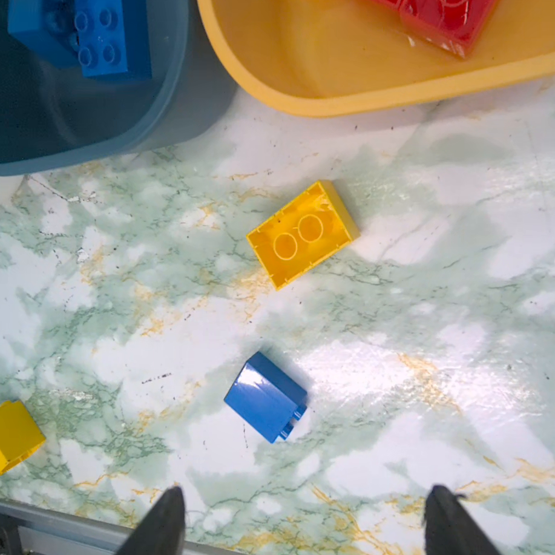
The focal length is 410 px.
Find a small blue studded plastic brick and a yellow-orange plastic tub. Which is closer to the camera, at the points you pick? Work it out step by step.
Small blue studded plastic brick: at (268, 400), depth ~ 23.3 cm
Yellow-orange plastic tub: at (313, 47), depth ~ 19.9 cm
Comparison: 19.9 < 23.3
Closer to the camera: yellow-orange plastic tub
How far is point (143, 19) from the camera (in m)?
0.224
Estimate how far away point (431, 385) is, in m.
0.215
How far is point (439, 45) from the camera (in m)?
0.174
